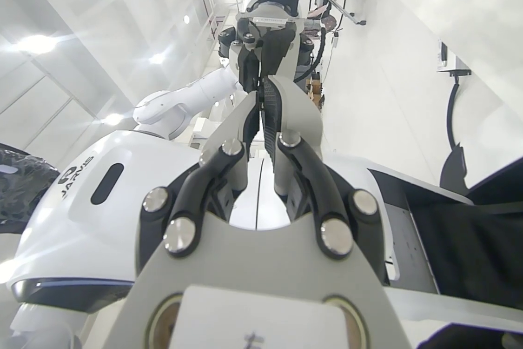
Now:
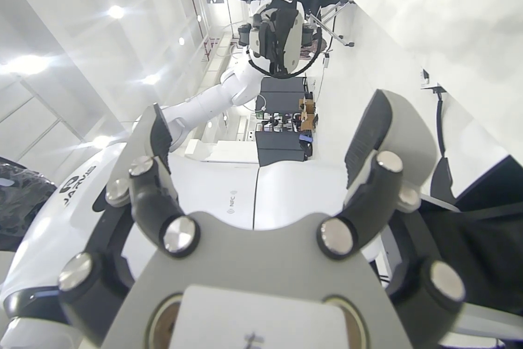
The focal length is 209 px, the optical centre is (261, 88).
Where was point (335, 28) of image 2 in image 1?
[346, 5]
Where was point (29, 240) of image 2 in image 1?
[30, 230]
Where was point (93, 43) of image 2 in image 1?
[98, 22]
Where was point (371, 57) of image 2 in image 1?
[384, 37]
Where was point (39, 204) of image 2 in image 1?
[42, 191]
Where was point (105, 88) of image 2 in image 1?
[113, 67]
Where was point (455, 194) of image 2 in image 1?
[469, 185]
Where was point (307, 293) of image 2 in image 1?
on the gripper
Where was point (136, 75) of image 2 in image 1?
[143, 53]
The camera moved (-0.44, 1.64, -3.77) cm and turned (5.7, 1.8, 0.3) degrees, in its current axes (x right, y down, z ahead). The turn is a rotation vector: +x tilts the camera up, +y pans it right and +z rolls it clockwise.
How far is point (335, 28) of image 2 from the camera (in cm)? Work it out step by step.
Same point in image 1: (346, 5)
Lens distortion: small
Corrected for the turn = (346, 5) rotated by (-5.7, -1.8, -0.3) degrees = (335, 29)
Parallax in y = 29 - 28 = 1 px, too small to triangulate
Depth ≈ 311.0 cm
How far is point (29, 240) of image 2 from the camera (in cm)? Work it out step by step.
Same point in image 1: (30, 230)
Lens distortion: small
Corrected for the turn = (30, 230) rotated by (-5.7, -1.8, -0.3) degrees = (-4, 271)
Parallax in x = -4 - 29 = -33 px
Pixels from centre = -4 - 261 = -265 px
Depth = (focal length · move right - pixels from centre · move ahead) / parallax = (209 · (-0.44) - (-265) · (-3.77)) / (-33) = (-91.96 - 999.05) / (-33) = -1091.01 / (-33) = 33.1 cm
